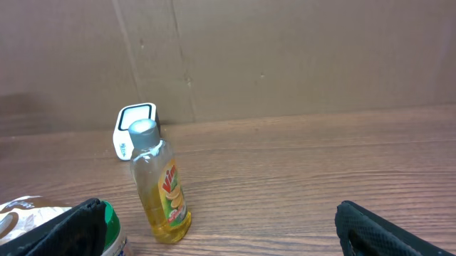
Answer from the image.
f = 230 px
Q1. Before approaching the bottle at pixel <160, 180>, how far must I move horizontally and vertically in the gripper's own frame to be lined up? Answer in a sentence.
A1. The gripper should go 76 millimeters left and 95 millimeters down.

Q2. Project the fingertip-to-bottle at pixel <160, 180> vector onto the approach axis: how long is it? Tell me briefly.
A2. Still 143 millimeters.

